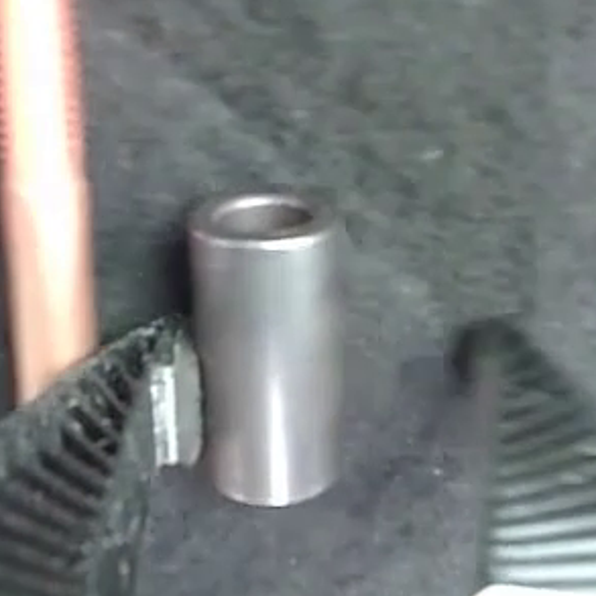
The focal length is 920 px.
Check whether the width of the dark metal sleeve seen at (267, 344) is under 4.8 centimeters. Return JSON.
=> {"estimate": true}
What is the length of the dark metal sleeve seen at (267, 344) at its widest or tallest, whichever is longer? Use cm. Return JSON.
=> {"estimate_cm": 4.1}
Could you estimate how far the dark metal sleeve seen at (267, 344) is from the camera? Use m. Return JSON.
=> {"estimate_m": 0.113}
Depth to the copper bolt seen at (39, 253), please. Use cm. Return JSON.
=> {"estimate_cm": 12.1}
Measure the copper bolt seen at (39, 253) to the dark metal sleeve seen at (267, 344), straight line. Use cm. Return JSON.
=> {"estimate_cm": 3.3}
